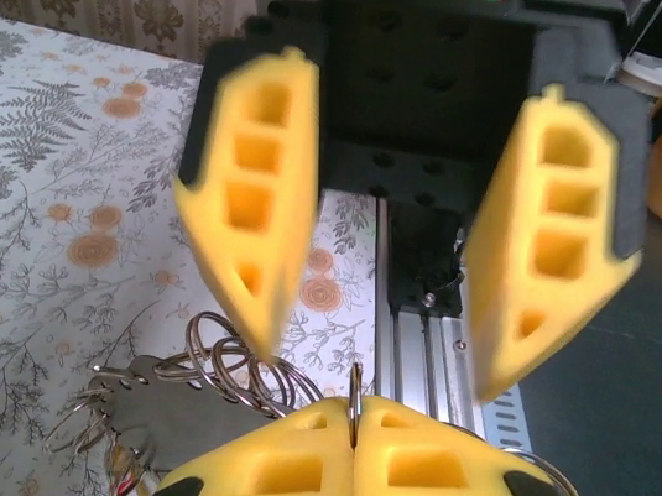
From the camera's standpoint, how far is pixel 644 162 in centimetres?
9.7

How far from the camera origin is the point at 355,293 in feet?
1.486

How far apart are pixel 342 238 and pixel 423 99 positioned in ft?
1.205

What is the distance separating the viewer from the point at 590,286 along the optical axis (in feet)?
0.297

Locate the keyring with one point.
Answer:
(222, 361)

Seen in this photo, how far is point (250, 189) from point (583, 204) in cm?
7.0

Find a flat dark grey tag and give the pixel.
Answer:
(178, 423)

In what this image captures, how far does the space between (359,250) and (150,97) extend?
324mm

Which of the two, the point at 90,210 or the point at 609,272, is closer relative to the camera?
the point at 609,272

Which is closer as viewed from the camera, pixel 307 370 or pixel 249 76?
pixel 249 76

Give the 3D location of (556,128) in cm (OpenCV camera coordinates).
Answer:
(4.8, -2.6, 10.1)

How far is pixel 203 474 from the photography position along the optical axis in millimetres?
66

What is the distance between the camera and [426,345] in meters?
0.435

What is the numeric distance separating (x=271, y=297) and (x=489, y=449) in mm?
47

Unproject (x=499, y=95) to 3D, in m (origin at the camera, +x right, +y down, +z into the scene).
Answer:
(0.045, -0.041, 0.127)

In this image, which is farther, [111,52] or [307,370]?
[111,52]

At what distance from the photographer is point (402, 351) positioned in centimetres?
42.2

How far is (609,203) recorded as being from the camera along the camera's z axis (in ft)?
0.310

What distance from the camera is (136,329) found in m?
0.383
